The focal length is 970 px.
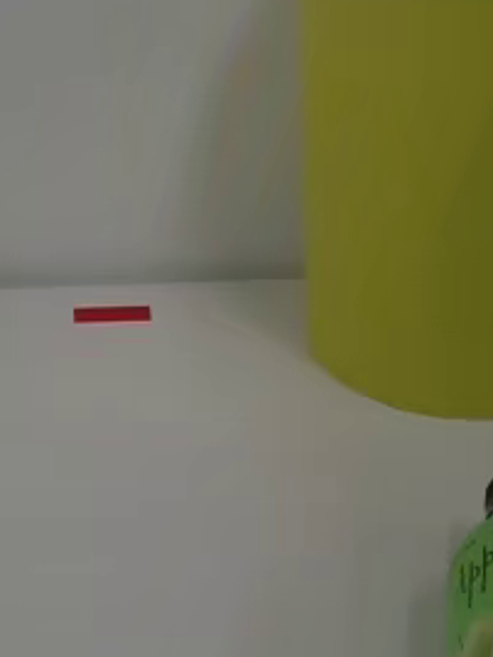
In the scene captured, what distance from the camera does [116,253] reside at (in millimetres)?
608

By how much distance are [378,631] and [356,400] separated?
0.540 feet

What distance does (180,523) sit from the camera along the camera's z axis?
0.418 m

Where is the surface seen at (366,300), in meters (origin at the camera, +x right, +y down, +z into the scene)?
(0.059, -0.013, 0.486)

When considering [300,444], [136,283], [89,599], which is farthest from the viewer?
[136,283]

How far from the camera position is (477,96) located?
0.404 metres

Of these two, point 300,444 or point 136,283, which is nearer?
point 300,444

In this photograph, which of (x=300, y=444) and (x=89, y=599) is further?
(x=300, y=444)

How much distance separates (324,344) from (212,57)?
17.5 centimetres

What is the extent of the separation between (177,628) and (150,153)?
309 millimetres

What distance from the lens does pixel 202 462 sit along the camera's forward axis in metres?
0.459

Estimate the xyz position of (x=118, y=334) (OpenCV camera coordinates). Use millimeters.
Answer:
(-74, 4, 558)

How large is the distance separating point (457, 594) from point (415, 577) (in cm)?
6.1

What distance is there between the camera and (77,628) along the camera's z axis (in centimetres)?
36.1

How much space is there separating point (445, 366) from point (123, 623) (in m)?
0.210

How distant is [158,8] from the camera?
540mm

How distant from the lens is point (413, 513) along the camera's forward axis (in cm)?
43.0

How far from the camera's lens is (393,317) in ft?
1.572

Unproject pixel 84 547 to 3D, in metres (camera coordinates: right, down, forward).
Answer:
(-0.069, 0.093, 0.401)

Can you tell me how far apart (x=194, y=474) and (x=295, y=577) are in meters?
0.081

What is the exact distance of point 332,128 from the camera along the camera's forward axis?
456 mm

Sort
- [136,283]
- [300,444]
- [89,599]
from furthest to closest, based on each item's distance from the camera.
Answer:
[136,283] > [300,444] > [89,599]
